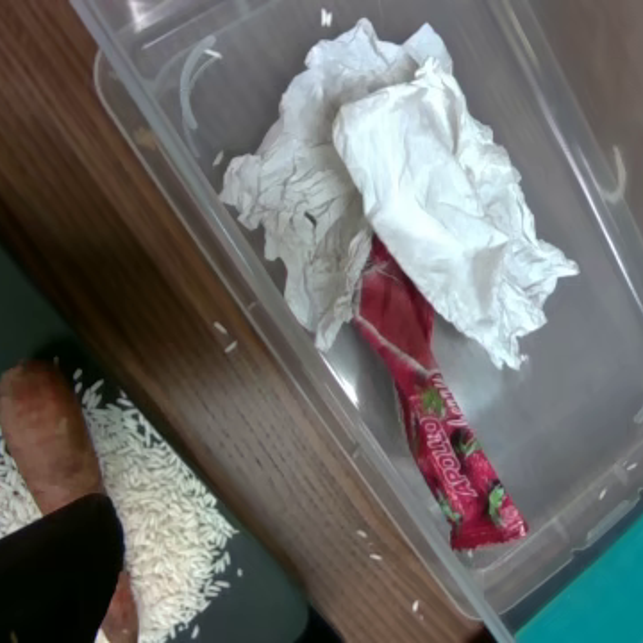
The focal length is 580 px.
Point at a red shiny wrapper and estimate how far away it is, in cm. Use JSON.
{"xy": [395, 313], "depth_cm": 24.4}
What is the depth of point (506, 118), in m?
0.284
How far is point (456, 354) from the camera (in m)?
0.287
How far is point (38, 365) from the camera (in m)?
0.211
